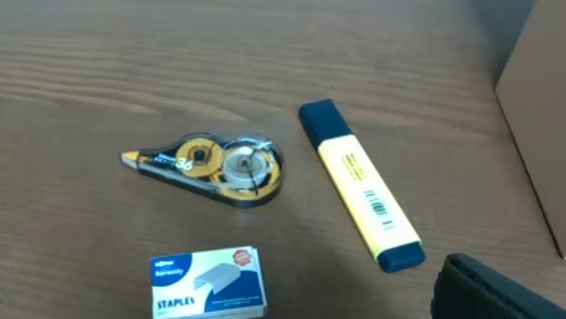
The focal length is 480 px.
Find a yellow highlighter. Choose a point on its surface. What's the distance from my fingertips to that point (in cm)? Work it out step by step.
Where the fingertips would meet: at (207, 280), depth ≈ 9.5 cm
Yellow highlighter: at (391, 240), depth ≈ 23.9 cm
Forward = object depth - fingertip depth = 23.9 - 9.5 = 14.4 cm
Right of the fingertips ≈ 9.1 cm
Down from the fingertips ≈ 3.1 cm
Distance = √(forward² + right² + down²) = √(14.4² + 9.1² + 3.1²) = 17.3 cm
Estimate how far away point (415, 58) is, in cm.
36.7
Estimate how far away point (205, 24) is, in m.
0.409
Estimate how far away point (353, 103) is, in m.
0.332
